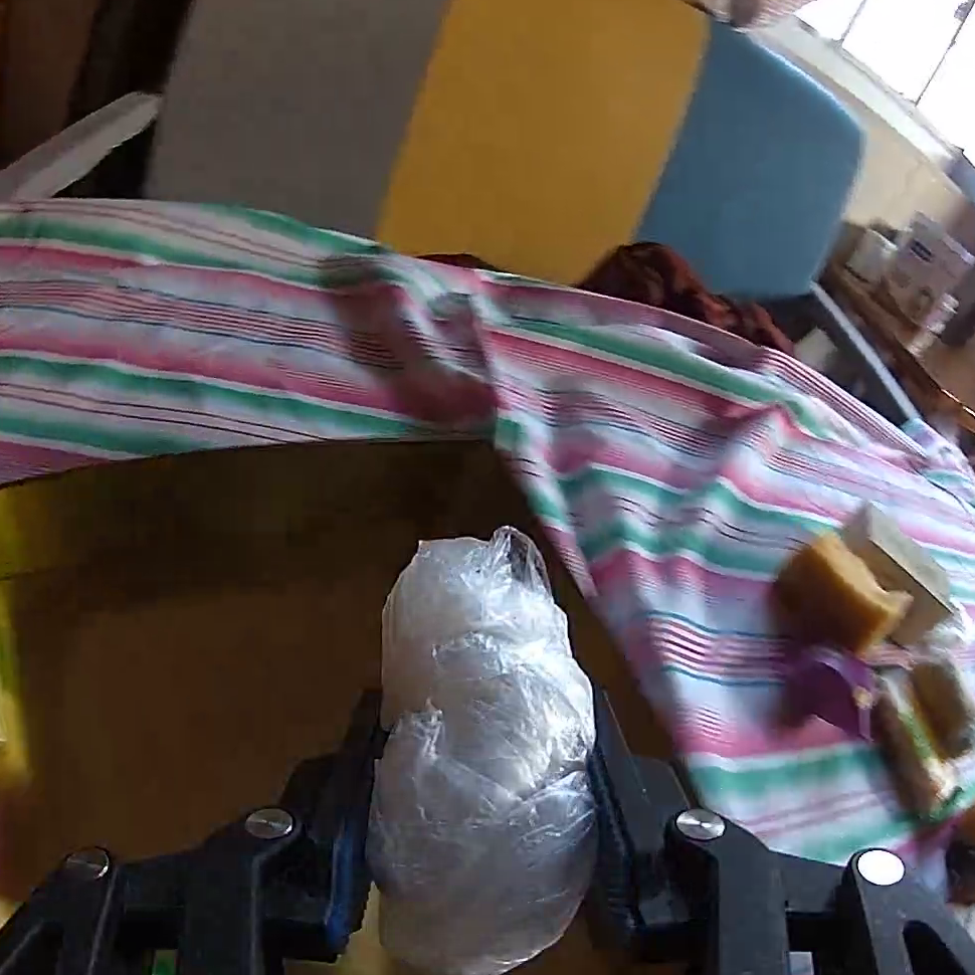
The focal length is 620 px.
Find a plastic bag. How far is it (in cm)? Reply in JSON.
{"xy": [481, 826], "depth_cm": 8.4}
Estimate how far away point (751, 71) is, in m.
0.706
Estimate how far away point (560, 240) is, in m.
0.874
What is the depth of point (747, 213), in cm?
85.8
